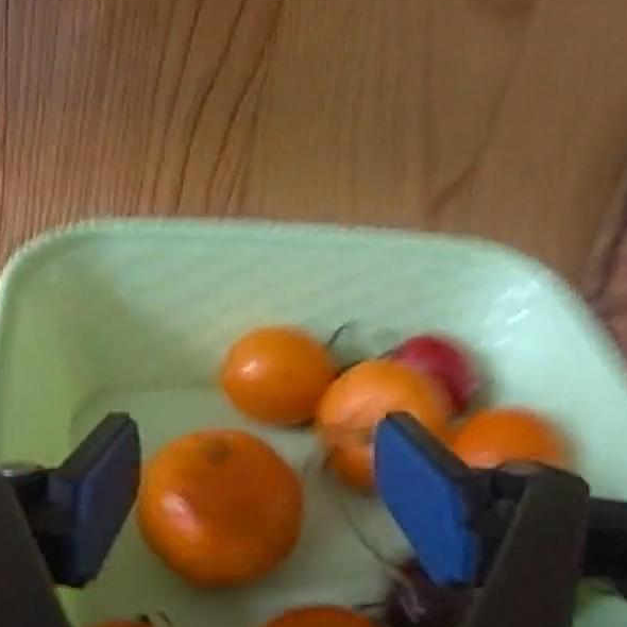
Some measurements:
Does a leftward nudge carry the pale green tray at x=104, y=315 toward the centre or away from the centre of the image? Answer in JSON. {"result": "away from the centre"}
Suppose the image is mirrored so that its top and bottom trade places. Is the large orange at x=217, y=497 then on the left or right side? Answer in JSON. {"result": "left"}
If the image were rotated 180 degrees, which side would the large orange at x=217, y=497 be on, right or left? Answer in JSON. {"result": "right"}
